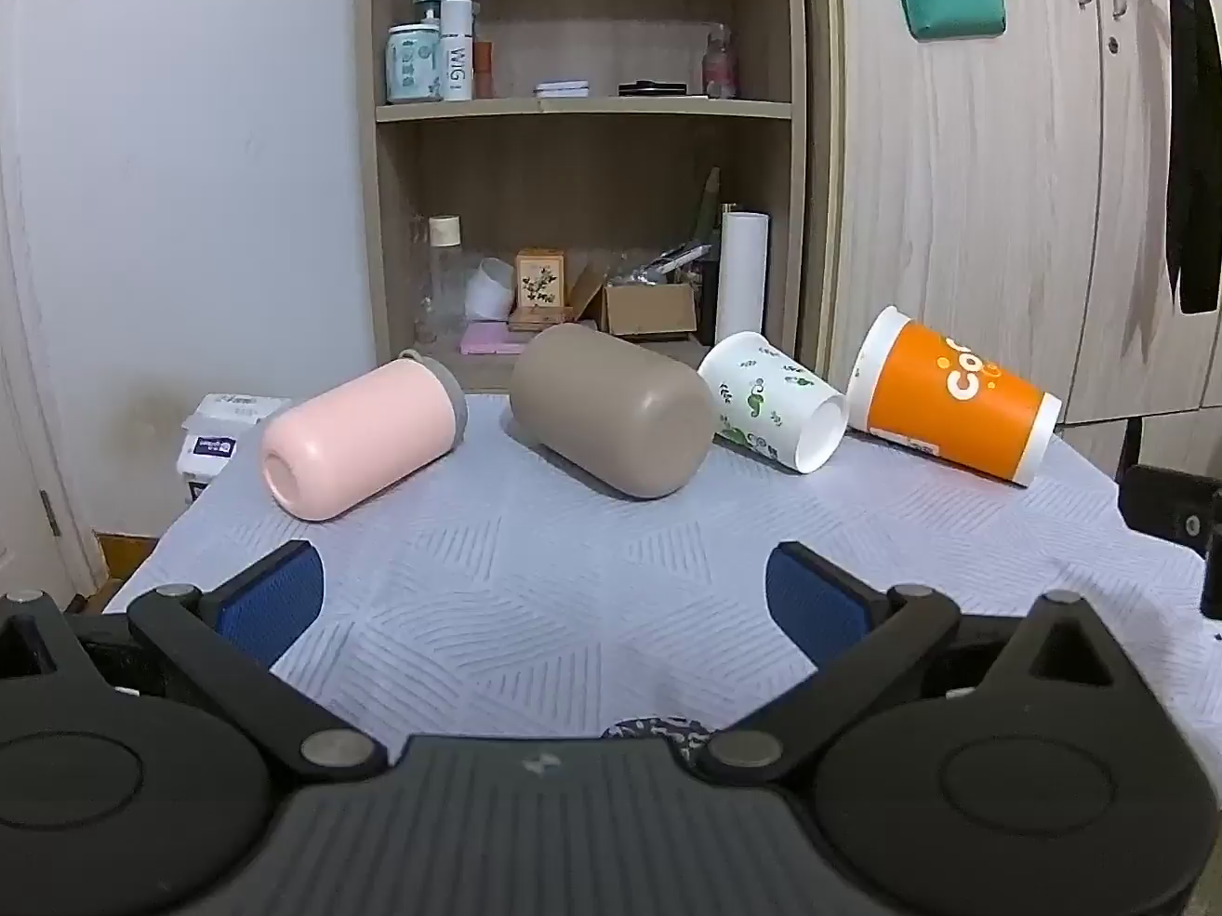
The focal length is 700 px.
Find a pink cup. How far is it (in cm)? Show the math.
Pixel: (362, 436)
Opposite edges: (336, 387), (390, 487)
Span in the image = √((390 - 336)² + (487 - 387)²) = 114 px
Actual span ≈ 6.1 cm
Depth = focal length × actual span / span in the image = 700 × 6.1 / 114 = 37.5 cm
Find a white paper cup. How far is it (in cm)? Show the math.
Pixel: (772, 402)
Opposite edges: (739, 446), (799, 364)
Span in the image = √((799 - 739)² + (446 - 364)²) = 102 px
Actual span ≈ 6.1 cm
Depth = focal length × actual span / span in the image = 700 × 6.1 / 102 = 41.9 cm
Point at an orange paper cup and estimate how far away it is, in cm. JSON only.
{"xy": [951, 399], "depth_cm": 36.7}
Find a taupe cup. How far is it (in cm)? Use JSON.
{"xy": [611, 412], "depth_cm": 35.0}
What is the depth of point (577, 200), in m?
1.01
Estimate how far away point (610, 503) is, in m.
0.37
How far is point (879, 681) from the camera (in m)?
0.07
